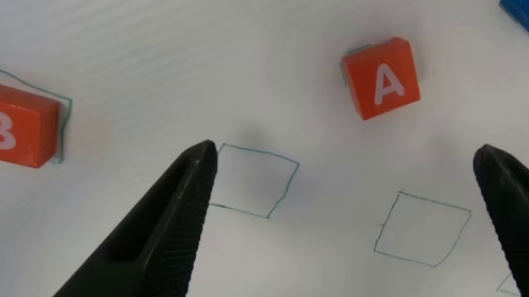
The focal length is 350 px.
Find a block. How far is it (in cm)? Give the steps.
Location: (18, 114)
Edges: (7, 161), (23, 91)
Span in pixels = √((23 − 7)² + (161 − 91)²) = 72 px
True span ≈ 3.2 cm
Depth = focal length × true span ÷ span in pixels = 350 × 3.2 ÷ 72 = 15.6 cm
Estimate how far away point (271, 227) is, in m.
0.21
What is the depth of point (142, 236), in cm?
8.5
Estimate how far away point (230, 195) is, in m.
0.19
